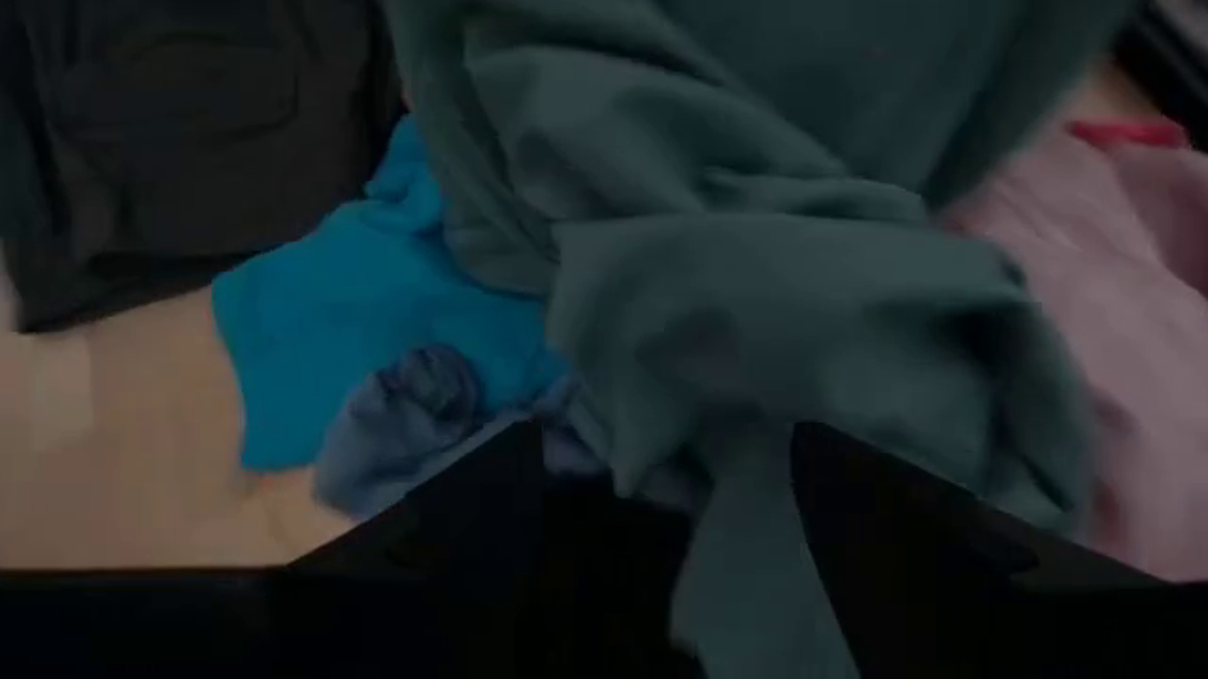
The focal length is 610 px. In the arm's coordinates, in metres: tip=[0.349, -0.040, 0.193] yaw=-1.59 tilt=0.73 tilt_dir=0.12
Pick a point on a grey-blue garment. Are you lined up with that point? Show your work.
Grey-blue garment: pixel (408, 425)
Going straight down, the gripper lands at: (681, 523)
Error right in the image ≈ -0.122 m
Error up in the image ≈ 0.043 m
Image right, in the arm's axes = (cos(yaw), sin(yaw)) = (cos(-1.59), sin(-1.59)) = (-0.019, -1.000)
Image up, in the arm's axes = (-sin(yaw), cos(yaw)) = (1.000, -0.019)
Move = error right × image right + error up × image up = -0.122 × (-0.019, -1.000) + 0.043 × (1.000, -0.019) = (0.045, 0.121) m
Target = tip + move = (0.349, -0.040) + (0.045, 0.121) = (0.394, 0.081) m
Distance to move = √(0.045² + 0.121²) = 0.129 m
Lined up (within 0.02 m)? 0.129 ≥ 0.02, so no
